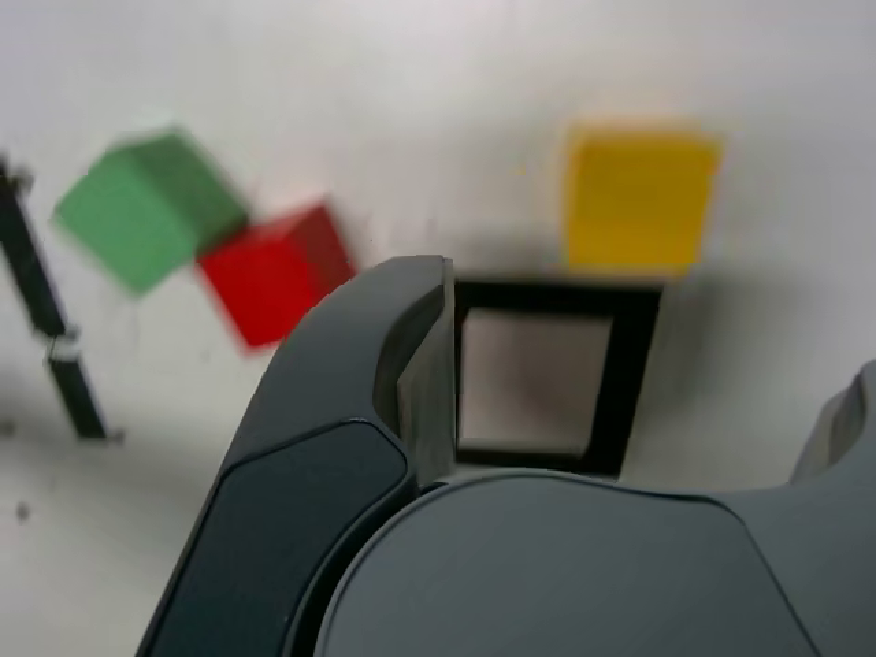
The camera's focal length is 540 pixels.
1. is the green cube located at (x=151, y=205) less than 87mm across
Reply YES or NO.
YES
2. What displacement of the green cube located at (x=151, y=205), in camera-frame left/right, up/down and forward/back, would make it coincide with the small solid red cube located at (x=268, y=274)? No need to be exact.
Right 37mm, down 22mm, forward 10mm
